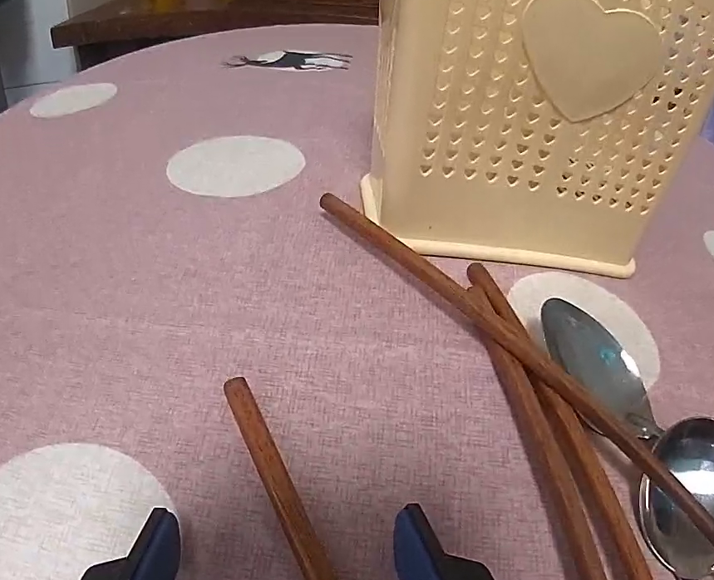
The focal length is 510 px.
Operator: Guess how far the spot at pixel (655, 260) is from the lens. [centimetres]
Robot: 24.4 cm
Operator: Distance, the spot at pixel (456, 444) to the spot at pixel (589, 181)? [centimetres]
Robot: 12.2 cm
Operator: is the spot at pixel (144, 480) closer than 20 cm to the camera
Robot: Yep
